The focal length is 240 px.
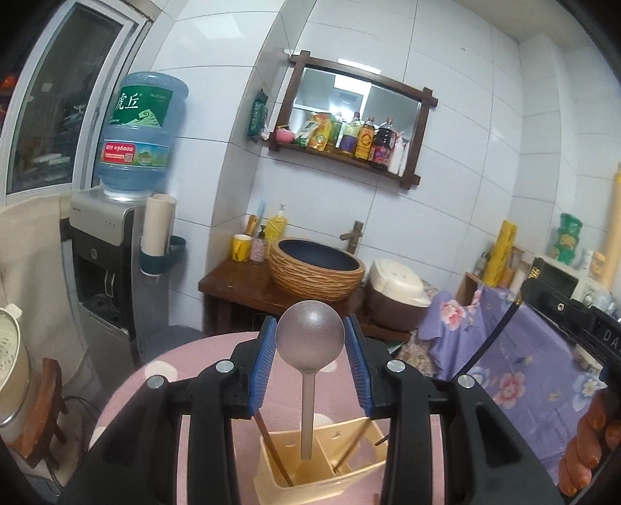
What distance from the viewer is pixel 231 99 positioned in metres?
0.645

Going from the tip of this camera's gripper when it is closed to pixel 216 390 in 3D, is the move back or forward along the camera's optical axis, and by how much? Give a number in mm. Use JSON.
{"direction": "back", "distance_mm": 68}

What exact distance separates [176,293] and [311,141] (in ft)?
2.872

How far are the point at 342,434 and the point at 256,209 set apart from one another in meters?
1.076

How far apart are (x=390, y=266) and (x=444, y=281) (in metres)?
0.605

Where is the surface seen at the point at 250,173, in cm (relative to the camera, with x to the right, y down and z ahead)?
(-27.9, -40.2, 102.3)

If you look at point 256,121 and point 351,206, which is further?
point 351,206

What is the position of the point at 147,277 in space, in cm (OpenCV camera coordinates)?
(-52.7, 5.3, 63.8)

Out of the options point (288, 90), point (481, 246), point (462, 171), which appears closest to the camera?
point (288, 90)

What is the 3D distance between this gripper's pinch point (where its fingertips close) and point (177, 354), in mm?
456

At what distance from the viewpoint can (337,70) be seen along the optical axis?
0.903m

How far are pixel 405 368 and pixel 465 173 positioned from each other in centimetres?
137.6

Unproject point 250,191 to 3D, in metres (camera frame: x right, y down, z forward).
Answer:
(-0.300, -0.342, 1.123)

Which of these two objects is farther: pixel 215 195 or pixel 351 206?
pixel 351 206

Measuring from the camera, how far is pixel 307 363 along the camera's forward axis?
0.367 ft

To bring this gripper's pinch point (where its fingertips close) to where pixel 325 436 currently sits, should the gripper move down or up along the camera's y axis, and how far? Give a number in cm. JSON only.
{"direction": "down", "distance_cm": 18.0}

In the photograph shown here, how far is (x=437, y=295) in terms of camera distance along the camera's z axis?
88.5 centimetres

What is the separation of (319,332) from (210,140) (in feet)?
2.657

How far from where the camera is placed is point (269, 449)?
0.195m

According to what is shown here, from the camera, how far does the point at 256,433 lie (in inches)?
12.76

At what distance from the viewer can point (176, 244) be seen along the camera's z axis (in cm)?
71.6

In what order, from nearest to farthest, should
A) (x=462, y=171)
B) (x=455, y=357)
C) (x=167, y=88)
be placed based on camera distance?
(x=167, y=88) < (x=455, y=357) < (x=462, y=171)

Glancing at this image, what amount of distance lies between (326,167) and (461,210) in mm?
780

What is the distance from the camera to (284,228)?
113.6 cm

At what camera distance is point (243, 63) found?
23.61 inches

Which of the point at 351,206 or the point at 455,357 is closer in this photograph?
the point at 455,357

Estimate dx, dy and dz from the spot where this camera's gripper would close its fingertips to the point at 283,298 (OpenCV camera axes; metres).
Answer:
(-0.097, 0.098, 0.703)
